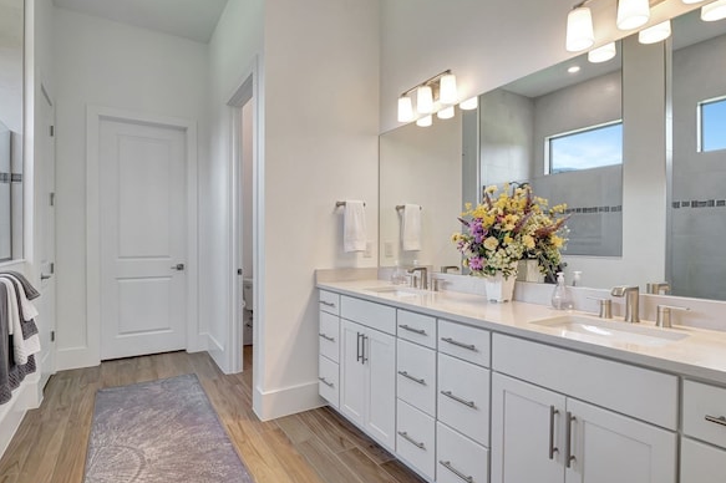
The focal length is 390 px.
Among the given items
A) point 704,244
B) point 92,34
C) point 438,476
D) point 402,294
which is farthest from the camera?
point 92,34

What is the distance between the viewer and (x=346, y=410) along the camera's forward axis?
7.47ft

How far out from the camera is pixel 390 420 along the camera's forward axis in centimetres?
193

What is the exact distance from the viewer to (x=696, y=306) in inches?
53.3

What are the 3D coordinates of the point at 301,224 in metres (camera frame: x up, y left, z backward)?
(0.11, 0.41, -2.55)

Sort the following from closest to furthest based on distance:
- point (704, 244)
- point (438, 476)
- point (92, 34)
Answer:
point (704, 244) < point (438, 476) < point (92, 34)

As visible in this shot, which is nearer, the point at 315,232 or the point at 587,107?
the point at 587,107

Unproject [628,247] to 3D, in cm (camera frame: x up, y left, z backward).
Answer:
(-2, -106, -156)

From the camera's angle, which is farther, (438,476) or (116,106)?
(116,106)

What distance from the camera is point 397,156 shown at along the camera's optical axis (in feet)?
9.11

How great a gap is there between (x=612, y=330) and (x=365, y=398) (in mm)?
1249

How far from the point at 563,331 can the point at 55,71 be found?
4.15 meters

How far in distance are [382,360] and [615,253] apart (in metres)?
1.17

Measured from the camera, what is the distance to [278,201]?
97.0 inches

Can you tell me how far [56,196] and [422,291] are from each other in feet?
10.4

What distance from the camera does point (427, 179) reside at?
2591 mm

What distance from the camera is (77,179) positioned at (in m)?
3.32

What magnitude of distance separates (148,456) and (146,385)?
1091mm

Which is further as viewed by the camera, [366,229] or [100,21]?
[100,21]

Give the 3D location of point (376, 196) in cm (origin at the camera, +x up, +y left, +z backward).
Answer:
(34, -10, -288)

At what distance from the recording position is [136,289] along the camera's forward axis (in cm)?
360

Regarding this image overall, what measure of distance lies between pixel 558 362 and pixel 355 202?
173 cm

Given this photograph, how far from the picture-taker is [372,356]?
207 centimetres
